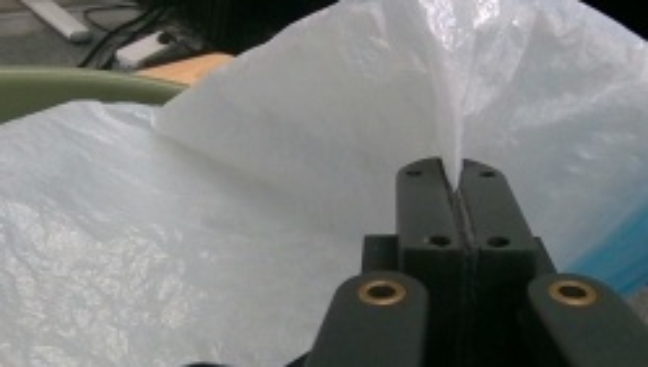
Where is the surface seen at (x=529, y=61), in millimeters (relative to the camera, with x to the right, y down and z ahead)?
(48, -29, 129)

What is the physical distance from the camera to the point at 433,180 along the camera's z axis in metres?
0.107

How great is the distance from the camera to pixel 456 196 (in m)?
0.103

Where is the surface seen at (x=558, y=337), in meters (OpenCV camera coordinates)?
(0.028, 0.018, 0.063)

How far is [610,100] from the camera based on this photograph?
125 millimetres

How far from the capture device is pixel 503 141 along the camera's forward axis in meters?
0.126

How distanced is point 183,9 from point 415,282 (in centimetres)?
198.1

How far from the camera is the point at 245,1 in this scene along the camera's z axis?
5.450ft

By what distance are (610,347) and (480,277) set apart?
0.025 m

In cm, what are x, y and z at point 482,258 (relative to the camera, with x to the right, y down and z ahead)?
(2.4, 1.1, 8.1)

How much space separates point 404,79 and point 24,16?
1925 millimetres

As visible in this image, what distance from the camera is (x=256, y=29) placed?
68.01 inches

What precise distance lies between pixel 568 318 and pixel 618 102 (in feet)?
0.257

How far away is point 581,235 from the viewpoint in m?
0.125

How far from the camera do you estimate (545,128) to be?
125 mm

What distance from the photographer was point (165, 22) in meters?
1.939
